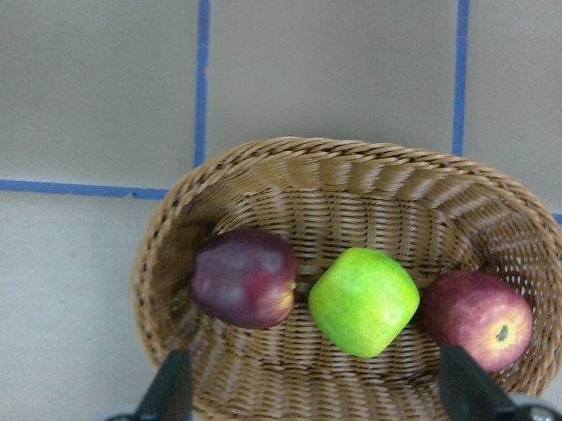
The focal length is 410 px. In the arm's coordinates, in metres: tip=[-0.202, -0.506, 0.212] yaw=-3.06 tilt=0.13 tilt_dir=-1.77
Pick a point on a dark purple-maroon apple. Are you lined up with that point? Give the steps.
Dark purple-maroon apple: at (244, 267)
Going straight down, the gripper lands at: (292, 291)
Gap right in the picture: about -0.036 m
Gap up in the picture: about 0.019 m
Picture right, in the arm's axes = (cos(yaw), sin(yaw)) = (cos(-3.06), sin(-3.06)) = (-0.997, -0.082)
Picture up, in the arm's axes = (-sin(yaw), cos(yaw)) = (0.082, -0.997)
Move = gap right * picture right + gap up * picture up = -0.036 * (-0.997, -0.082) + 0.019 * (0.082, -0.997) = (0.037, -0.016) m
Target = tip + move = (-0.202, -0.506) + (0.037, -0.016) = (-0.165, -0.522) m
Distance to move = sqrt(0.037^2 + (-0.016)^2) = 0.040 m
Lined up (within 0.02 m)? 0.040 >= 0.02, so no
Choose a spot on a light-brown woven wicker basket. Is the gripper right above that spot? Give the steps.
Light-brown woven wicker basket: at (442, 212)
Going straight down, the gripper lands at: (292, 291)
Gap right in the picture: about 0.138 m
Gap up in the picture: about 0.057 m
Picture right, in the arm's axes = (cos(yaw), sin(yaw)) = (cos(-3.06), sin(-3.06)) = (-0.997, -0.082)
Picture up, in the arm's axes = (-sin(yaw), cos(yaw)) = (0.082, -0.997)
Move = gap right * picture right + gap up * picture up = 0.138 * (-0.997, -0.082) + 0.057 * (0.082, -0.997) = (-0.133, -0.068) m
Target = tip + move = (-0.202, -0.506) + (-0.133, -0.068) = (-0.335, -0.574) m
Distance to move = sqrt((-0.133)^2 + (-0.068)^2) = 0.149 m
Lined up (within 0.02 m)? 0.149 >= 0.02, so no
